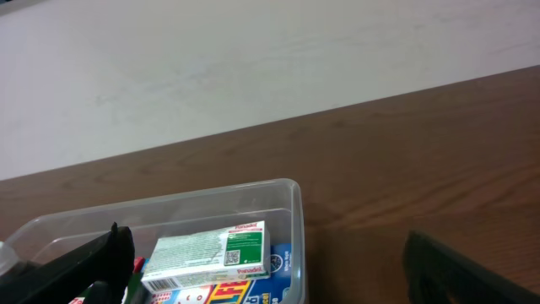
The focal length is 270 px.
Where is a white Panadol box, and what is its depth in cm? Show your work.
Position in the image: (220, 256)
Endpoints: (202, 232), (208, 285)
Apparent size = sqrt((208 - 202)^2 + (285 - 232)^2) = 53 px
Real size: about 4.9 cm
Depth = focal length * real size / apparent size = 270 * 4.9 / 53 = 25.0 cm
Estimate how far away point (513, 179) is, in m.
0.314
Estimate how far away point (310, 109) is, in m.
0.598
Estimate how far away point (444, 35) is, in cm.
50.6
